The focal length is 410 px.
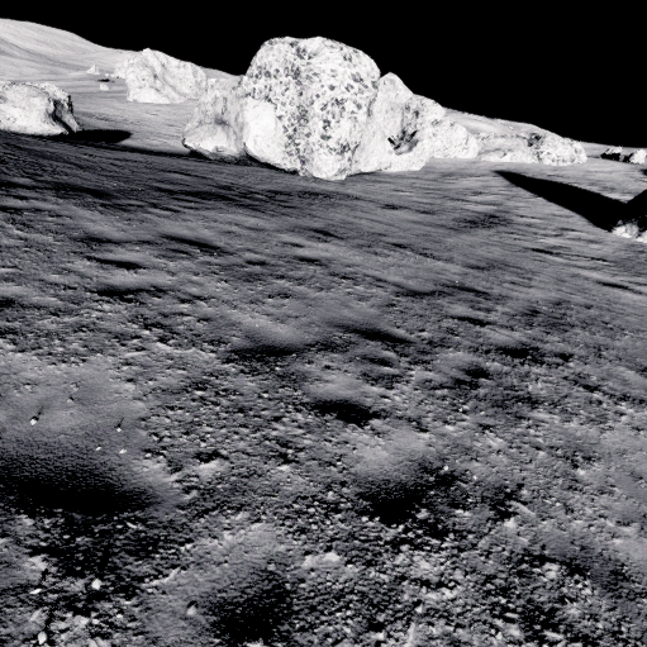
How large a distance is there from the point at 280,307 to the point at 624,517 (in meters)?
4.23

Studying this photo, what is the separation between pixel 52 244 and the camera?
234 inches

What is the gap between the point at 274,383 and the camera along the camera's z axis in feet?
13.7

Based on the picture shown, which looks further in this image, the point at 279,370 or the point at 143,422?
the point at 279,370

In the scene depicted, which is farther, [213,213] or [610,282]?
[610,282]

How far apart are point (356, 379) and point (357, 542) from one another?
2.00 meters

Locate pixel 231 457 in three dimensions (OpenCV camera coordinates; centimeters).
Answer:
(-72, 102, 316)

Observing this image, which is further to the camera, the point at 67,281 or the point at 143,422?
the point at 67,281

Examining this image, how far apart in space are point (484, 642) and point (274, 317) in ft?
12.8

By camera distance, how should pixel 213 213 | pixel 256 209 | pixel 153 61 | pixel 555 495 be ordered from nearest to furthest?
pixel 555 495 → pixel 213 213 → pixel 256 209 → pixel 153 61

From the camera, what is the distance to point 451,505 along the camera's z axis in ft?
11.0

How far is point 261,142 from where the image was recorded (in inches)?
879

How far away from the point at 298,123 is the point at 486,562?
2308 cm

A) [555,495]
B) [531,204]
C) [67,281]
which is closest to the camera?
[555,495]

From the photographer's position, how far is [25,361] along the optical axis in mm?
3480

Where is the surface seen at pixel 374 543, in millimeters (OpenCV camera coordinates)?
(322, 1449, 2851)

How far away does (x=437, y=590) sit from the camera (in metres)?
2.69

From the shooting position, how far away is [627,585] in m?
3.13

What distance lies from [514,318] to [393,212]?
10134 mm

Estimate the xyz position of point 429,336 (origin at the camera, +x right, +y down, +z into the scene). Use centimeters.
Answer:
(157, 16, 626)

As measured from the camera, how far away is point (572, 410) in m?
5.26

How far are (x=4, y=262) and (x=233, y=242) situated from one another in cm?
410

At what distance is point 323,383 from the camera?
440 centimetres
